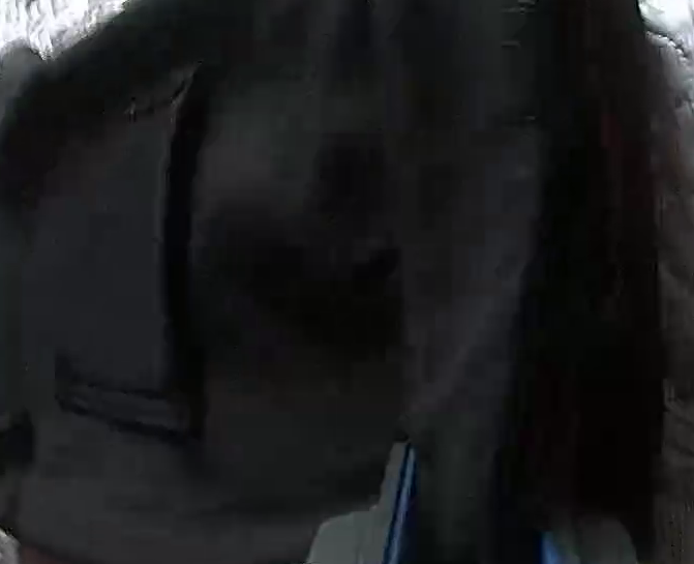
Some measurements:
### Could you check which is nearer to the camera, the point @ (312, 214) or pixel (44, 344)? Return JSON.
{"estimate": "point @ (312, 214)"}

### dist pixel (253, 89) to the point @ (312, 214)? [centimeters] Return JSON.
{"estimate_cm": 4.4}

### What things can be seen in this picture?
A large piece of dark fabric that looks like clothing, a pale patch of background at the top corners, and gripper fingers at the bottom edge.

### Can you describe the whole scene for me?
The view is dim and blurry, and almost all of it is filled by dark cloth with a few folds and seam-like lines. The tips of a gripper reach in from the bottom edge, and small bright patches of the background show at the upper corners.

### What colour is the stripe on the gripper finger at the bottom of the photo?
Blue.

